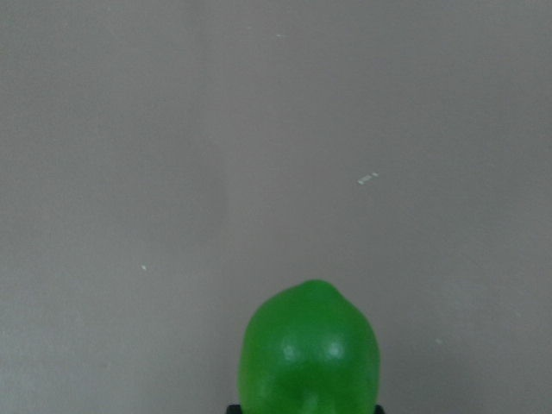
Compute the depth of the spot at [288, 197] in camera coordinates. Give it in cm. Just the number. 22.3
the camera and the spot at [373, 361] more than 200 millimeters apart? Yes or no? no
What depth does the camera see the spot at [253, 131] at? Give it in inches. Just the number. 8.5
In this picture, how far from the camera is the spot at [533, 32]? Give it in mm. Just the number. 212
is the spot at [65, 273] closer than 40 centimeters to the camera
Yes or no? yes
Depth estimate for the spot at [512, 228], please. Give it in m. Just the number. 0.229
